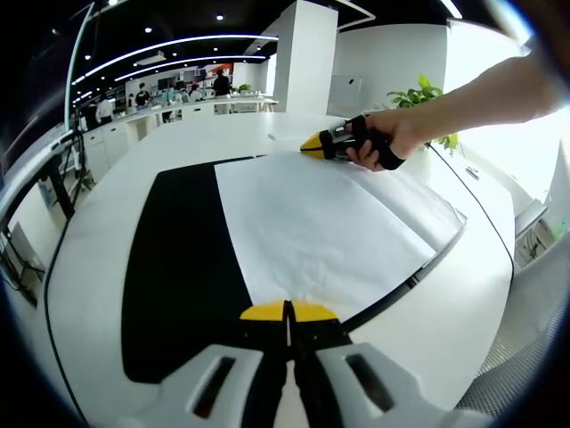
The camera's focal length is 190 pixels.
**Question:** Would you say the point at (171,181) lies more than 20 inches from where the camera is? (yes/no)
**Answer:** No

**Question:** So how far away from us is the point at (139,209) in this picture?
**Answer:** 7.5 inches

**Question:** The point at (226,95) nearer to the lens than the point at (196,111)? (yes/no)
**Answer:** No

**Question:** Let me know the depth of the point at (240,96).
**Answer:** 145.1 inches

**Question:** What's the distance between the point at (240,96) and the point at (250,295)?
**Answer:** 183.5 inches

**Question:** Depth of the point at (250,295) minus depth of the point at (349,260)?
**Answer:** -1.2 inches

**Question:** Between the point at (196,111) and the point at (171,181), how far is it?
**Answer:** 83.1 inches

